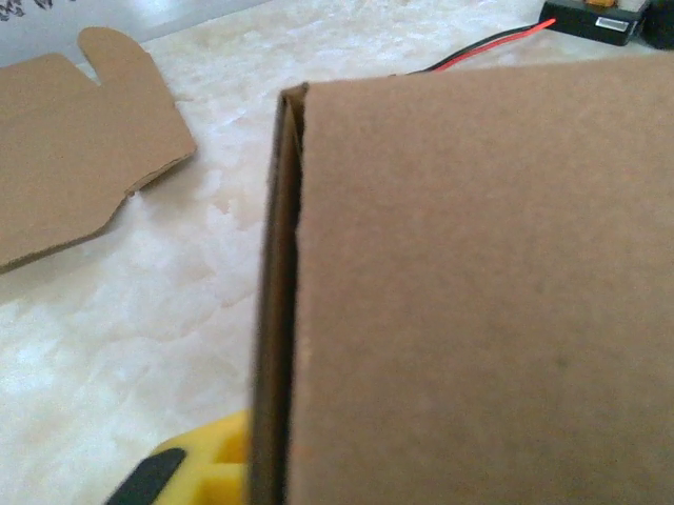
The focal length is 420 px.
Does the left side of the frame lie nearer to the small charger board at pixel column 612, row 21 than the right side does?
no
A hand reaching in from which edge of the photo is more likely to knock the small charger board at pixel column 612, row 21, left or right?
right
